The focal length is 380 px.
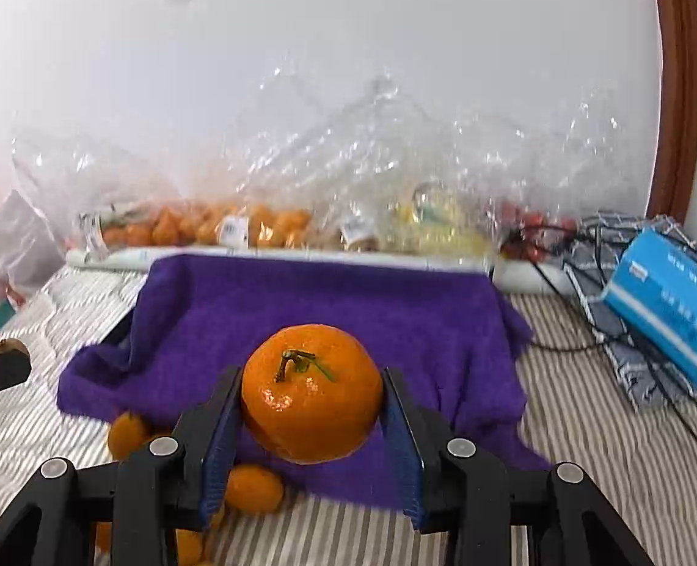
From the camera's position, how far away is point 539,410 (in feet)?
0.81

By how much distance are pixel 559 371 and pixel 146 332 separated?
37.0cm

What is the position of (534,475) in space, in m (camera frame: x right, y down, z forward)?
(0.043, 0.043, 0.070)

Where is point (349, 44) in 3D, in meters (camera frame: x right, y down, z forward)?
(0.007, -0.302, 0.409)

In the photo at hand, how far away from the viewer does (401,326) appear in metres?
0.33

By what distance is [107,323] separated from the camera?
362 mm

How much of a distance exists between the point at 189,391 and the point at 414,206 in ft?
0.96

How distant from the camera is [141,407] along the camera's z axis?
0.22 m

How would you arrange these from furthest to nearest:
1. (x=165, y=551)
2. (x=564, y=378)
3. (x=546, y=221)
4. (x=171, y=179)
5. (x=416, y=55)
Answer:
1. (x=171, y=179)
2. (x=416, y=55)
3. (x=546, y=221)
4. (x=564, y=378)
5. (x=165, y=551)

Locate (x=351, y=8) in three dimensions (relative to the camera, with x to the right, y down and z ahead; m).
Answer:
(0.013, -0.344, 0.382)

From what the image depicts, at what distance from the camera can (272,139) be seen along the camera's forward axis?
0.44m

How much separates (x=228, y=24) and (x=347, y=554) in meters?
0.57

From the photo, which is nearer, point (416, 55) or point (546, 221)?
point (546, 221)

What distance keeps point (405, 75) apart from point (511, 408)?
403 millimetres

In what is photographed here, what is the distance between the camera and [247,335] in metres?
0.33

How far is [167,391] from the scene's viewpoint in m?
0.28

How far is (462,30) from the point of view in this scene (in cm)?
38.3

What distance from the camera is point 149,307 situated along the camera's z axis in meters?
0.33

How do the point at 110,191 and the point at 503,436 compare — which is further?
the point at 110,191

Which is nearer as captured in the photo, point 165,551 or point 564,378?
point 165,551

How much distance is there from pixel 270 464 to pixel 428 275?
219mm

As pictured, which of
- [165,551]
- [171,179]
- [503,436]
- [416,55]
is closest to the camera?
[165,551]

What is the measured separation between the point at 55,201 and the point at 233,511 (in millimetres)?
428
